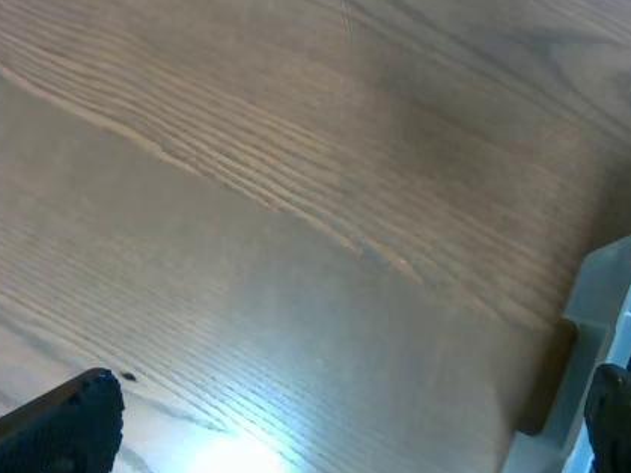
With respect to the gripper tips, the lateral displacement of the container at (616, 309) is 17.3 centimeters to the right.
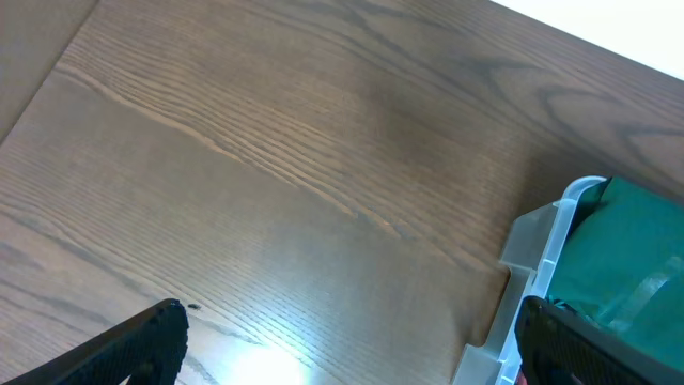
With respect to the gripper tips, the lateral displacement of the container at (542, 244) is 17.7 centimeters to the right.
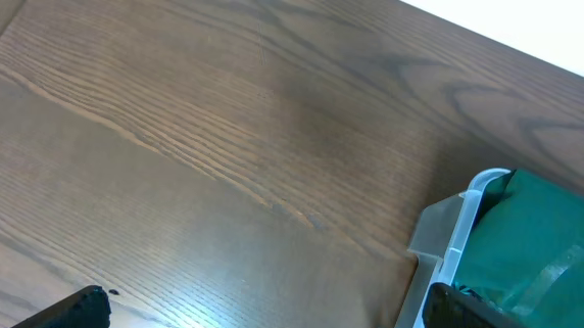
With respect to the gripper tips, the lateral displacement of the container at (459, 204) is 18.9 centimeters to the right.
